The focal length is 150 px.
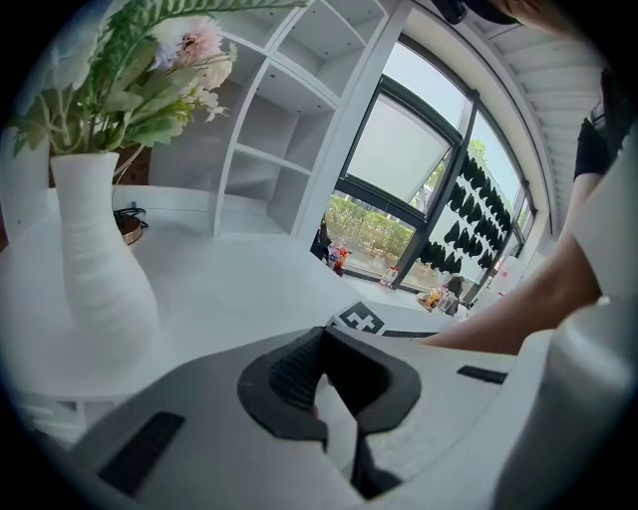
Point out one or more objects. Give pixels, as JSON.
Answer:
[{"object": "vase", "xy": [101, 268]}]

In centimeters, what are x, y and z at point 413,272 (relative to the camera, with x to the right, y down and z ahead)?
(100.0, 20.1, 147.2)

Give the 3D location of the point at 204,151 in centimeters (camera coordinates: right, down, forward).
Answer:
(-46.1, -40.8, 44.4)

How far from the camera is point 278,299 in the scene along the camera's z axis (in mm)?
279

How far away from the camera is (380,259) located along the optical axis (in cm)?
140.3

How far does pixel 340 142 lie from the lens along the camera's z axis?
2.131ft

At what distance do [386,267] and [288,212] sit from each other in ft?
3.976

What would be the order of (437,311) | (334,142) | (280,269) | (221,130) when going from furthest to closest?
(437,311), (334,142), (221,130), (280,269)

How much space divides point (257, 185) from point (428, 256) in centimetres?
163.0

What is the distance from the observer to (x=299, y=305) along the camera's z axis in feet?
0.941

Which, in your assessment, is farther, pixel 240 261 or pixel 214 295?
pixel 240 261

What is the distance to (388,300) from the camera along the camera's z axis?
1.180 m

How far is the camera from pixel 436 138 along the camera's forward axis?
915 millimetres

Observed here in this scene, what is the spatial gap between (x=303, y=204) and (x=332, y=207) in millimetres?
634

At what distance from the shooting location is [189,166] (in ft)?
1.500

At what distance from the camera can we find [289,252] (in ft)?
1.545

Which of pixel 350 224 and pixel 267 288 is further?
pixel 350 224

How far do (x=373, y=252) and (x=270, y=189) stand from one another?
1035 mm
